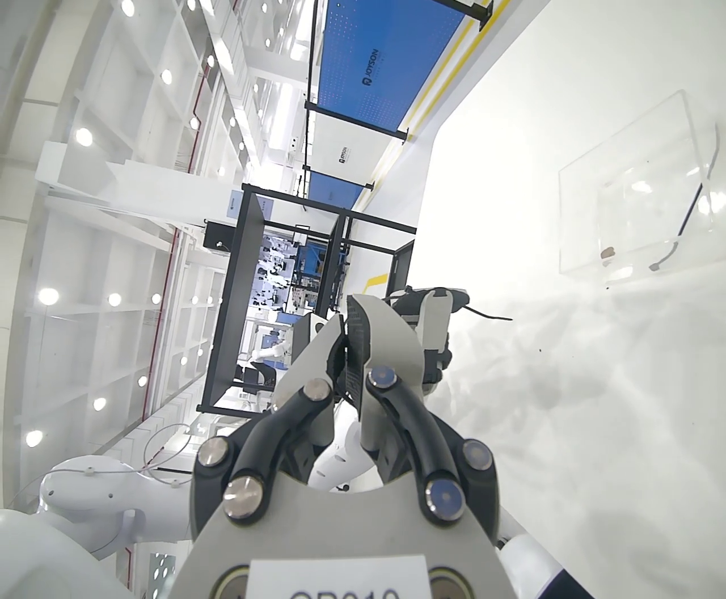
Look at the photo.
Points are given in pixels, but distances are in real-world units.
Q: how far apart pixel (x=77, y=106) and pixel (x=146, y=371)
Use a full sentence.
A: The distance from pixel (x=77, y=106) to pixel (x=146, y=371) is 3641 mm.
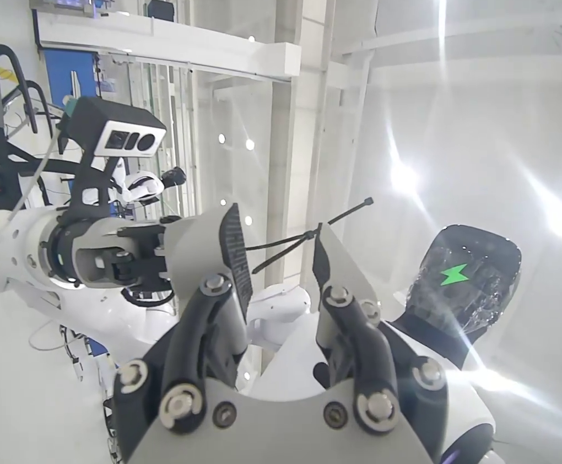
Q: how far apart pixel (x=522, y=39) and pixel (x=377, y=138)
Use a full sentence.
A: The distance from pixel (x=522, y=39) to pixel (x=377, y=138) is 1940 mm.
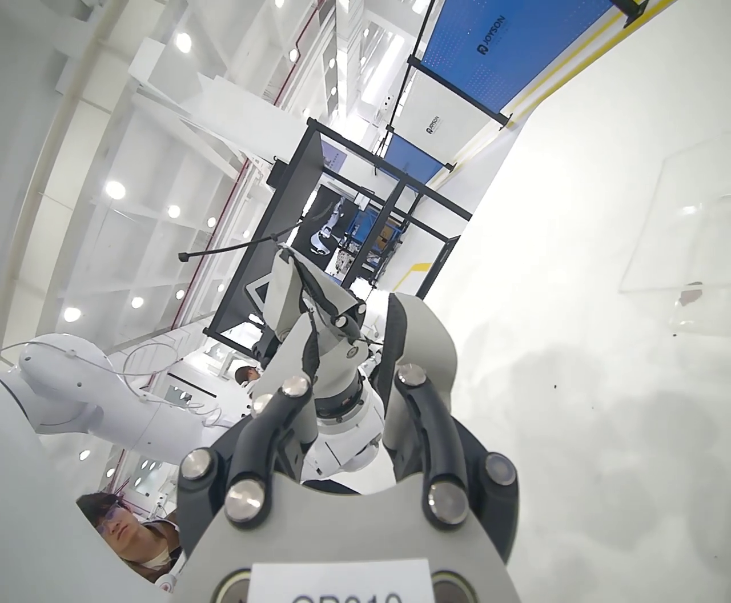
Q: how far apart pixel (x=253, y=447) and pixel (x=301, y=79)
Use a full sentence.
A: The distance from pixel (x=253, y=447) to pixel (x=301, y=79) is 5261 mm.
